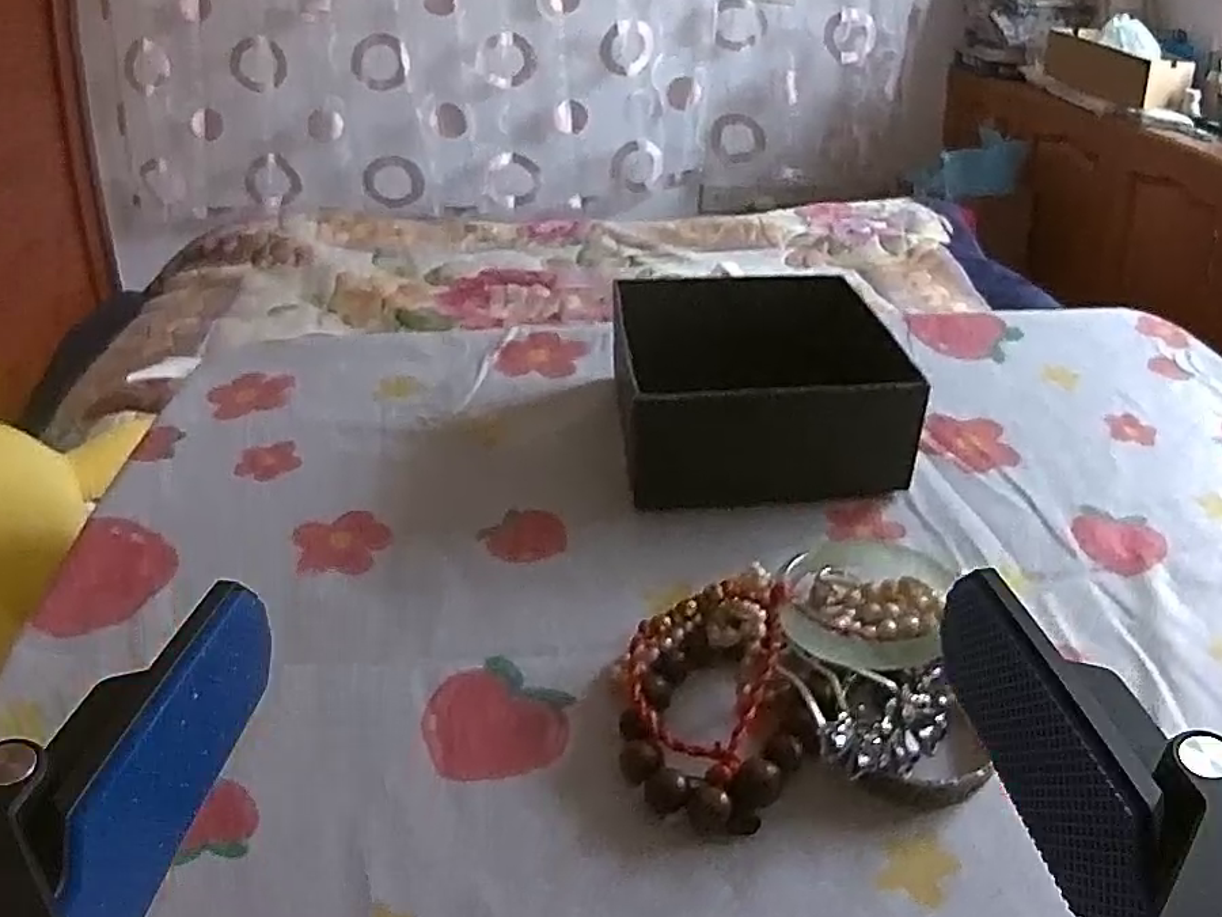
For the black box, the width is 13.0 centimeters.
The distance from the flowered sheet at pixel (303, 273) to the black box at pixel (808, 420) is 107.3 centimeters.
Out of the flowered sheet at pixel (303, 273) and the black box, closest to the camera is the black box.
